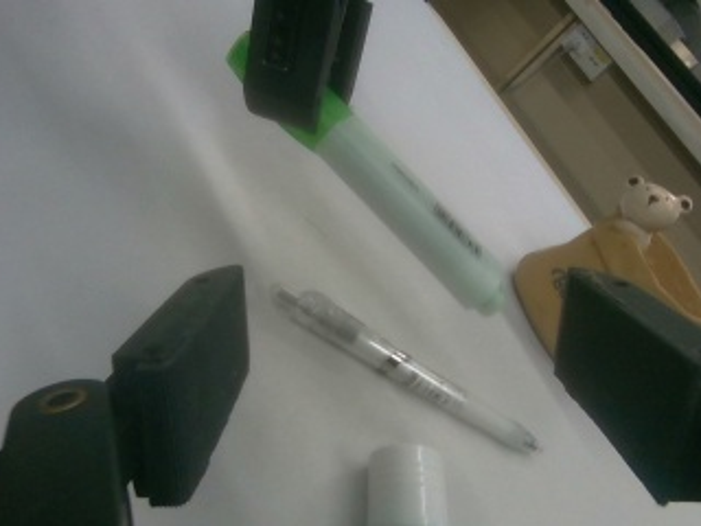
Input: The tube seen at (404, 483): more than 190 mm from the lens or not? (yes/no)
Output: no
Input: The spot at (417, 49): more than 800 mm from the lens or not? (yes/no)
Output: no
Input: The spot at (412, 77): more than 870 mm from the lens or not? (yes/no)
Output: no
